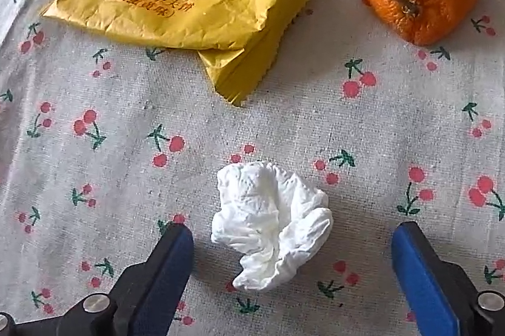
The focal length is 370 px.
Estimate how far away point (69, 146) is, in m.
0.134
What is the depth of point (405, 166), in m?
0.128
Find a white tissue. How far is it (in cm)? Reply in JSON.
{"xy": [273, 220], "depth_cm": 10.9}
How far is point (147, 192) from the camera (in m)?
0.128
